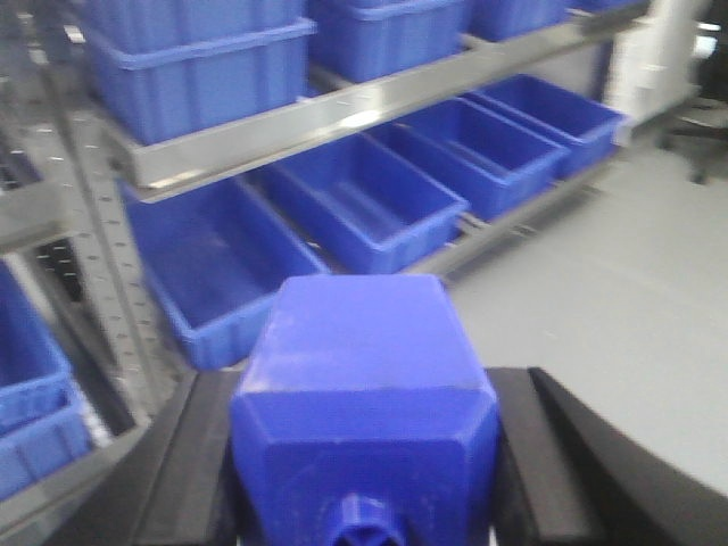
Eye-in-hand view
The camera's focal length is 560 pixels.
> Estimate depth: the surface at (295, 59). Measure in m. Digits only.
1.029
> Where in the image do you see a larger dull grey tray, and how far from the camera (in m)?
Not in the image.
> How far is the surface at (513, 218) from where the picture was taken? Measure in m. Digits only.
1.818
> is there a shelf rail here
Yes.
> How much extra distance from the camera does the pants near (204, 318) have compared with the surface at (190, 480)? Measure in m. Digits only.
Can't see any pants.
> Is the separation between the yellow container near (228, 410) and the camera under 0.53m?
Not in view.
